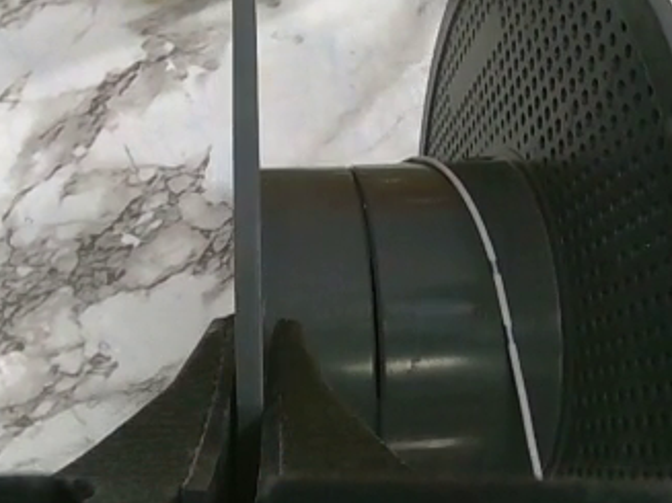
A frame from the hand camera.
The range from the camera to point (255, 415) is 9.8 cm.
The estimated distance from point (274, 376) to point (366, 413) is 5.2 cm.
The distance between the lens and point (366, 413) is 16.0 cm.
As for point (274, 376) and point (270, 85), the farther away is point (270, 85).
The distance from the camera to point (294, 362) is 11.8 cm.
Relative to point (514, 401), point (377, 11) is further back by 25.3 cm.
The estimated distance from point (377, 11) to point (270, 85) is 7.0 cm.
